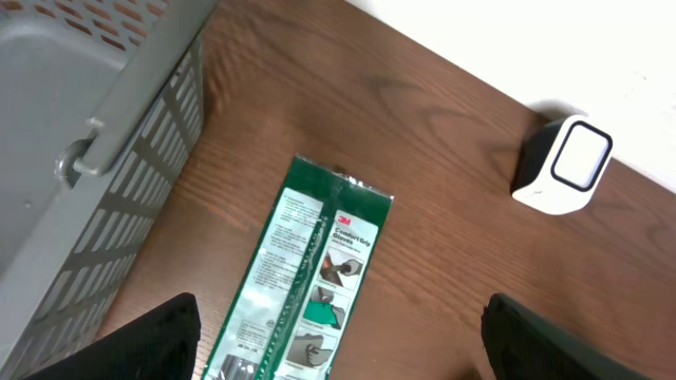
Query: What is the distance between the camera and pixel (189, 264)? Answer in inches. Tell me briefly.
Result: 15.3 inches or so.
Query: I need the actual distance from pixel (189, 264) to pixel (116, 315), not the on-screen one. Answer in inches. Tell me briefly.
Result: roughly 3.4 inches
Query: So how far is pixel (165, 15) from pixel (542, 209)? Answer in inches. Tell me briefly.
Result: Somewhere around 21.0 inches.
Query: Does the camera see pixel (165, 15) from a shorter distance than pixel (367, 45)? True or false?
Result: True.
Query: how far is it pixel (275, 304) to pixel (367, 45)
Answer in inches. Tell me briefly.
Result: About 14.6 inches, straight-line.
Query: Which one is farther, camera-wise: pixel (275, 304) or pixel (467, 209)? Tell me briefly.
Result: Pixel (467, 209), I'd say.
